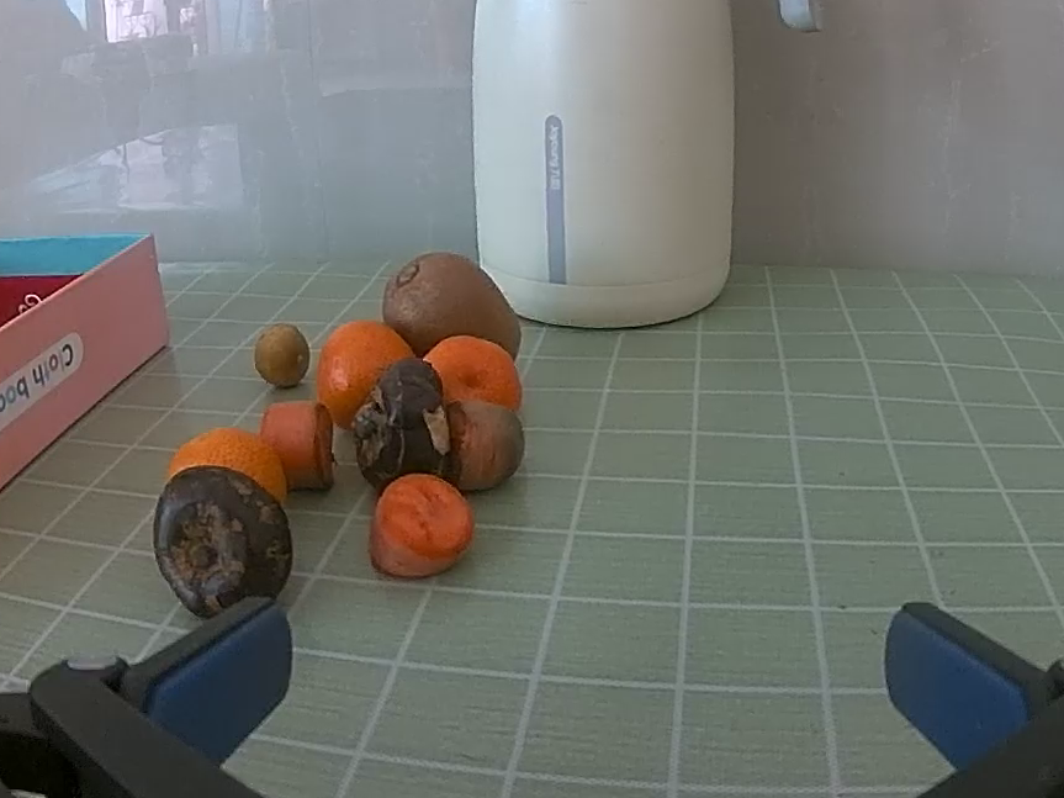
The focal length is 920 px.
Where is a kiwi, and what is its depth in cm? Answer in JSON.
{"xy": [438, 297], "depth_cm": 34.4}
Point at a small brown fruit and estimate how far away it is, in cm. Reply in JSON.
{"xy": [403, 419], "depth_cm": 28.0}
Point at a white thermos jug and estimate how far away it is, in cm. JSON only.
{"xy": [602, 3], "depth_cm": 37.4}
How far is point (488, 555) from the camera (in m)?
0.273
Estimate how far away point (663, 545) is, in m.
0.277
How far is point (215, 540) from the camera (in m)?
0.234
